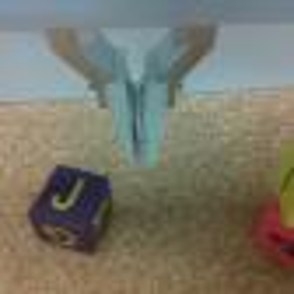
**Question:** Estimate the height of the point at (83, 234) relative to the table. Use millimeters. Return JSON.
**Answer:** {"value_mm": 26}

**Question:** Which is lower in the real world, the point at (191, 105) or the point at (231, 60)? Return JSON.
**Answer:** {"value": "point at (191, 105)"}

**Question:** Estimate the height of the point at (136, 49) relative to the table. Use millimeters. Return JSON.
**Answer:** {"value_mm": 32}

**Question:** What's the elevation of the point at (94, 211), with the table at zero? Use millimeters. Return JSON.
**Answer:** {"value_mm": 32}

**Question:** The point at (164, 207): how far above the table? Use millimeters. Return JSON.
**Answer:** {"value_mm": 0}

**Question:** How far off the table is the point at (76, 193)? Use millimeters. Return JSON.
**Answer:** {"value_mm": 35}

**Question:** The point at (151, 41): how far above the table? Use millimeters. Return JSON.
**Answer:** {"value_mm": 38}

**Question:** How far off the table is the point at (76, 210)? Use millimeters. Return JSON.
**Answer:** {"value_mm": 34}

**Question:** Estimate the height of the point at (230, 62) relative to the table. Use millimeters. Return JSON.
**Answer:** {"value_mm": 23}

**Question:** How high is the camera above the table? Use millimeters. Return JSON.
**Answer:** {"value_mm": 209}

